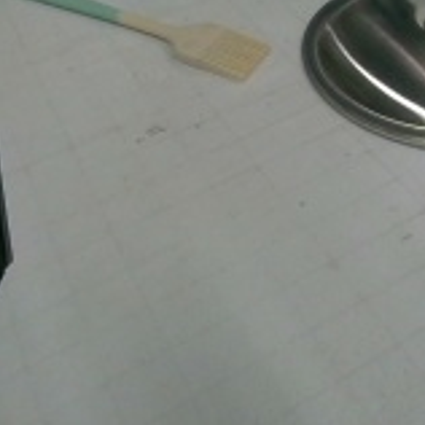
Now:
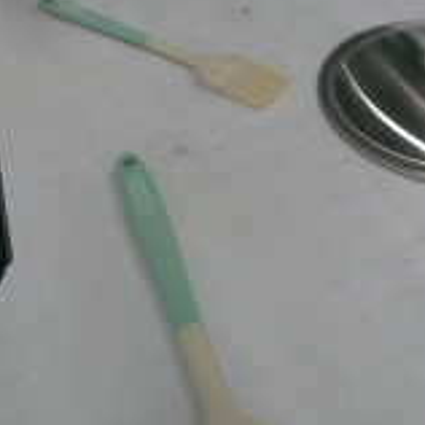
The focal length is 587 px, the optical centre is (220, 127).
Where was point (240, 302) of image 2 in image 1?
[227, 292]
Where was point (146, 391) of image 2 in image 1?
[126, 398]
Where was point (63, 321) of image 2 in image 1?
[33, 325]
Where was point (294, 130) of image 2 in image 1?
[278, 100]
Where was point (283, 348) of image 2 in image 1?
[276, 340]
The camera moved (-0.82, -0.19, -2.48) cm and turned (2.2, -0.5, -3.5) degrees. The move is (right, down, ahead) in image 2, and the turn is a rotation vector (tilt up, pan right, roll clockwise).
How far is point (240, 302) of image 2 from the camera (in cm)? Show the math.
In image 1: (227, 292)
Lens distortion: small
Corrected for the turn = (227, 292) rotated by (-2.2, 0.5, 3.5) degrees = (221, 317)
Parallax in x = 221 − 240 = -19 px
Pixels from centre = 221 − 220 = 1 px
Depth = (focal length × move right − pixels from centre × move ahead) / parallax = (587 × (-0.82) − 1 × (-2.48)) / (-19) = (-481.34 − (-2.48)) / (-19) = -478.86 / (-19) = 25.2 cm
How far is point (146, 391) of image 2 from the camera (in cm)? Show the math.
In image 1: (126, 398)
Lens distortion: small
Corrected for the turn = (126, 398) rotated by (-2.2, 0.5, 3.5) degrees = (112, 419)
Parallax in x = 112 − 146 = -34 px
Pixels from centre = 112 − 220 = -108 px
Depth = (focal length × move right − pixels from centre × move ahead) / parallax = (587 × (-0.82) − (-108) × (-2.48)) / (-34) = (-481.34 − 267.84) / (-34) = -749.18 / (-34) = 22.0 cm
